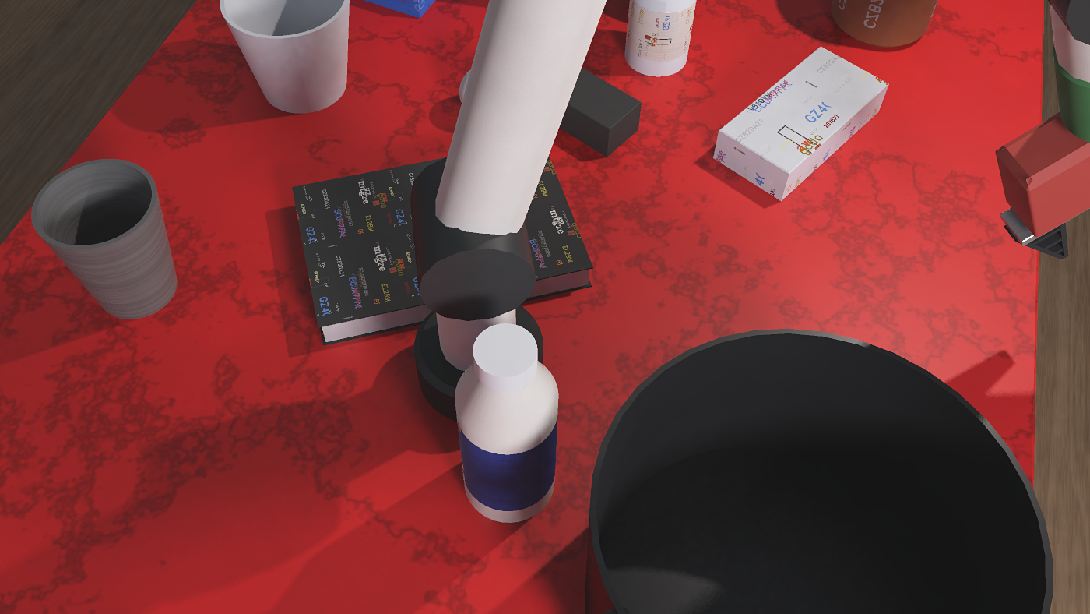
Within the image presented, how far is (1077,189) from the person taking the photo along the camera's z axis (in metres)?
0.516

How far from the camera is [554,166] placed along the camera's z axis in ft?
2.395

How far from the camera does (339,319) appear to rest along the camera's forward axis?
624mm

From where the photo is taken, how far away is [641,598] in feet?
1.773

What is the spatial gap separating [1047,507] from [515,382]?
1.092 metres

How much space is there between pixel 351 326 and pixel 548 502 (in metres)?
0.166

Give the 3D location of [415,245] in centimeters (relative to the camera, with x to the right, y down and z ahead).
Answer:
(-6.5, -3.1, 51.6)

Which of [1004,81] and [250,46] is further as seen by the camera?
[1004,81]

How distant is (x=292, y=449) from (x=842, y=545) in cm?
31.5

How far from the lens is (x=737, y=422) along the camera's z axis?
22.50 inches

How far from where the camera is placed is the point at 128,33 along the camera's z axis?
6.030ft

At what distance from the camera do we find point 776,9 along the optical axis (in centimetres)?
83.7

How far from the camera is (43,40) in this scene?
5.988ft

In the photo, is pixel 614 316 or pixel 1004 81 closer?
pixel 614 316

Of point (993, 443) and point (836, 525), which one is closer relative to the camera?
point (993, 443)

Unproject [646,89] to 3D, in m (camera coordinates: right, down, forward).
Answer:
(0.077, -0.165, 0.778)

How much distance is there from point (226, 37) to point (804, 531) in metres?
0.573
